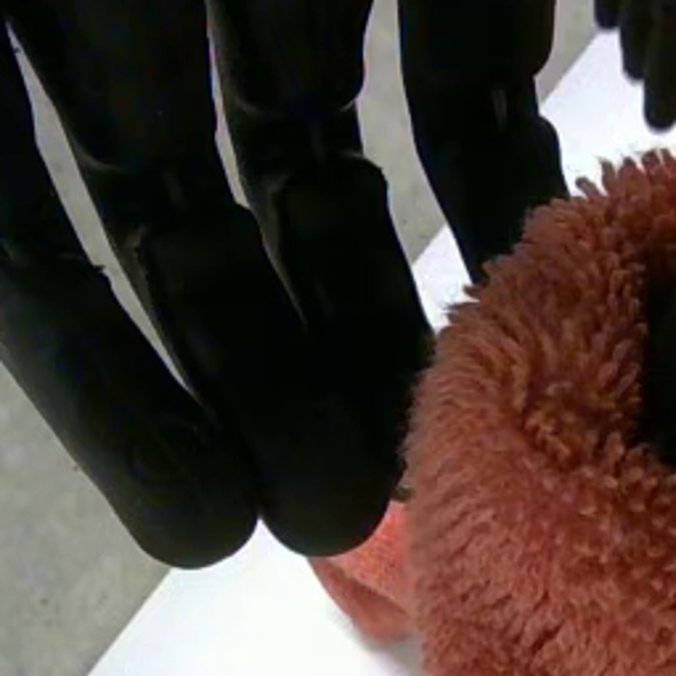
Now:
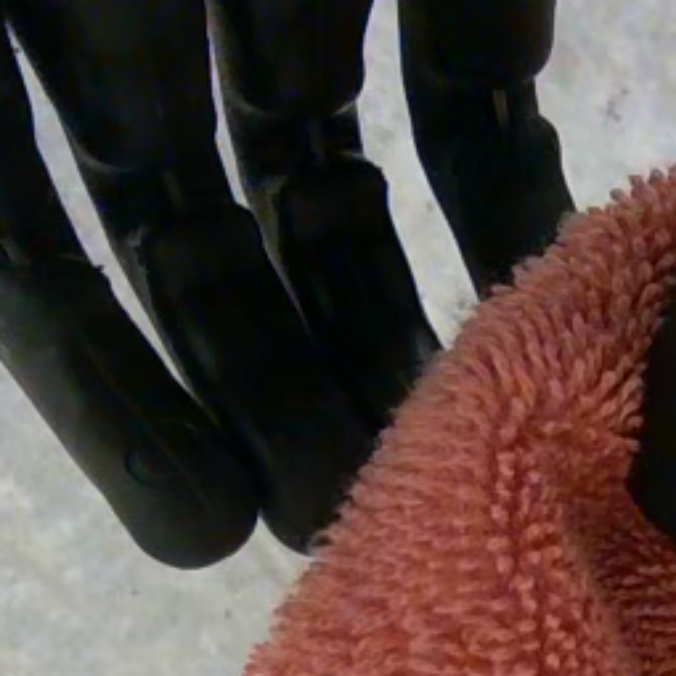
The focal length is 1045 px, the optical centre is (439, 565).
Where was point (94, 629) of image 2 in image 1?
[42, 505]
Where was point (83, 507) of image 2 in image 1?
[15, 391]
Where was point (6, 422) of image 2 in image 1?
out of view
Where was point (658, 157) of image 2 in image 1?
out of view
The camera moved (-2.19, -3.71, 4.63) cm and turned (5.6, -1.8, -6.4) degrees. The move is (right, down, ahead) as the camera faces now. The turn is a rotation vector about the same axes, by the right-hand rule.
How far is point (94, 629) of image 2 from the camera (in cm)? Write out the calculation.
Same point in image 1: (42, 505)
Lens distortion: small
Corrected for the turn = (42, 505) rotated by (-5.6, 1.8, 6.4) degrees = (83, 566)
Parallax in y = 566 − 629 = -63 px
Pixels from centre = 566 − 565 = 1 px
Depth = (focal length × move down − pixels from centre × move ahead) ÷ parallax = (1045 × (-3.71) − 1 × 4.63) ÷ (-63) = (-3876.95 − 4.63) ÷ (-63) = -3881.58 ÷ (-63) = 61.6 cm
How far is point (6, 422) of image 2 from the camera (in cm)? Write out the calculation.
Same point in image 1: out of view, so can't triangulate
Estimated depth ≈ 58.4 cm
